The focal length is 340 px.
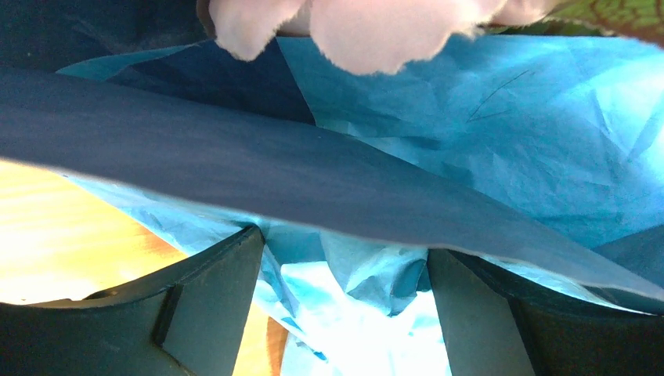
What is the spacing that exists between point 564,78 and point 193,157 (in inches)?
4.49

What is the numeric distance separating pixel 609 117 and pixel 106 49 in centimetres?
15.7

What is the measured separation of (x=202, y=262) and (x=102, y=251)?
5.5 centimetres

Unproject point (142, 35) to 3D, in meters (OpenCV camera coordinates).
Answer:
(-0.053, -0.043, 0.091)

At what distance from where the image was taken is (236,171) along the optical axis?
0.10 metres

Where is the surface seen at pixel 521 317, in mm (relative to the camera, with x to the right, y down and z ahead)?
(36, 25, 65)

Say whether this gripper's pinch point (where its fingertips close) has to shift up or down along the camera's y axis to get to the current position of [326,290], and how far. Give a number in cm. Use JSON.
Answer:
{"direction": "down", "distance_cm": 2.5}

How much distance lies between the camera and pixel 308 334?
0.16 meters

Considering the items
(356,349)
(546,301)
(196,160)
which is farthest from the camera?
(356,349)

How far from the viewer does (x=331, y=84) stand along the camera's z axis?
0.10 meters

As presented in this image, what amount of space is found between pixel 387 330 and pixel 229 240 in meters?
0.09

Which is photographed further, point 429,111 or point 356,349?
point 356,349

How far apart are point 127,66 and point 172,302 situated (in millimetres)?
68

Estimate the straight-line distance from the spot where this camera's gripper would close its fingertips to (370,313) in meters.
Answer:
0.04

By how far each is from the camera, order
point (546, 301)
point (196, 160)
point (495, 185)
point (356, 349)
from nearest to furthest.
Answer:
point (546, 301), point (196, 160), point (495, 185), point (356, 349)

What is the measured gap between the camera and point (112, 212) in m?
0.12

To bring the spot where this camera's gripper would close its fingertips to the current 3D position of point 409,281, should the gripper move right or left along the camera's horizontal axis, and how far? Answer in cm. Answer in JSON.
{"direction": "right", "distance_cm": 3.0}

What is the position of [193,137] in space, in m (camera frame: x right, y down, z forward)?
(-0.041, -0.016, 0.097)

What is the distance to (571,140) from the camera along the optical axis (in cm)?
11.8

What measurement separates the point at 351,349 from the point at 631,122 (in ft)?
0.50

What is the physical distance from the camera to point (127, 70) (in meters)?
0.10

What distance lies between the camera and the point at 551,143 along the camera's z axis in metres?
0.12

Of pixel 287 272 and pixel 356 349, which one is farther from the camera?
pixel 356 349

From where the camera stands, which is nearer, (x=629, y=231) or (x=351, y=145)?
(x=351, y=145)

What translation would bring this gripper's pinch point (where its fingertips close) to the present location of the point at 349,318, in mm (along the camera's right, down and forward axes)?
(6, 41, 9)

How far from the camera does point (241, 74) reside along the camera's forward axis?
10.1 centimetres

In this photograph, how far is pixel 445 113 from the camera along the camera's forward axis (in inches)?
4.40
